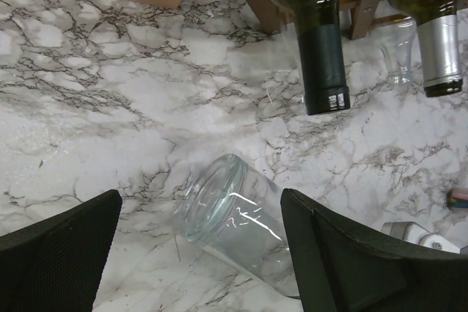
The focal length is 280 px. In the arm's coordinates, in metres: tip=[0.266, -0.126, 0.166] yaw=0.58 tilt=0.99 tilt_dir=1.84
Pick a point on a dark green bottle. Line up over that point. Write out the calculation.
Dark green bottle: at (439, 25)
Going straight down, the gripper lands at: (140, 185)
Gap right in the picture ≈ 0.229 m
Gap up in the picture ≈ 0.143 m
Picture right, in the arm's axes = (cos(yaw), sin(yaw)) = (cos(0.58), sin(0.58)) = (0.836, 0.548)
Picture up, in the arm's axes = (-sin(yaw), cos(yaw)) = (-0.548, 0.836)
Move = gap right × picture right + gap up × picture up = 0.229 × (0.836, 0.548) + 0.143 × (-0.548, 0.836) = (0.113, 0.245) m
Goal = tip + move = (0.266, -0.126) + (0.113, 0.245) = (0.379, 0.119) m
Distance to move = √(0.113² + 0.245²) = 0.270 m
Lined up before moving (within 0.02 m)? 0.270 ≥ 0.02, so no
